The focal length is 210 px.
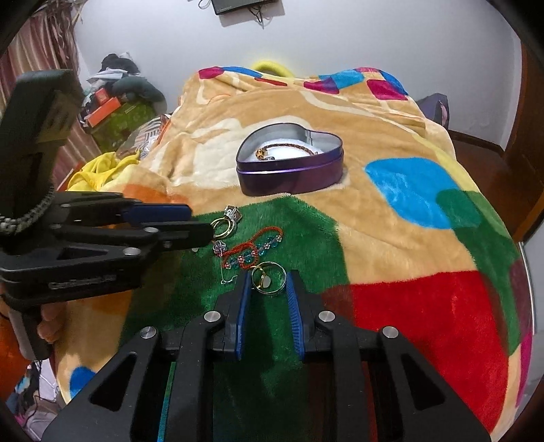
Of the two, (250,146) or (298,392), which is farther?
(250,146)

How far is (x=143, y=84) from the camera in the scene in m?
1.184

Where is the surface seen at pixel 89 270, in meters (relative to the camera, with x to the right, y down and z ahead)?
(-0.071, 0.018, 0.061)

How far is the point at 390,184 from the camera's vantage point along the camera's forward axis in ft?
0.541

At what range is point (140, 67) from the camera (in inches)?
45.23

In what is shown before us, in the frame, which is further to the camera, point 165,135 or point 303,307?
point 165,135

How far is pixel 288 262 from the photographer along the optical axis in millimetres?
135

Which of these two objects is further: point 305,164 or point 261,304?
point 305,164

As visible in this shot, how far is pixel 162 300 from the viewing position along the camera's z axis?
0.128 metres

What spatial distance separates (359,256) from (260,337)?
7.6 centimetres

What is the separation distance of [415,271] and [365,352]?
7.0 cm

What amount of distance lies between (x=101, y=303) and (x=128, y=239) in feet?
0.258

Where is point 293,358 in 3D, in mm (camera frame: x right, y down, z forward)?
(15, 70, 94)

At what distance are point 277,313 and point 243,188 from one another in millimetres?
117

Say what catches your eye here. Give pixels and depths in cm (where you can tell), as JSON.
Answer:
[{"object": "red beaded cord bracelet", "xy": [253, 250]}, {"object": "stone", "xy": [224, 226], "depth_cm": 17.0}, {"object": "purple heart-shaped tin", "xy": [291, 179], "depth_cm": 17.1}]

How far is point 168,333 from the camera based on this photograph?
0.069m

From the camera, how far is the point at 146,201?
7.93 inches

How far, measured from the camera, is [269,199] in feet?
0.589
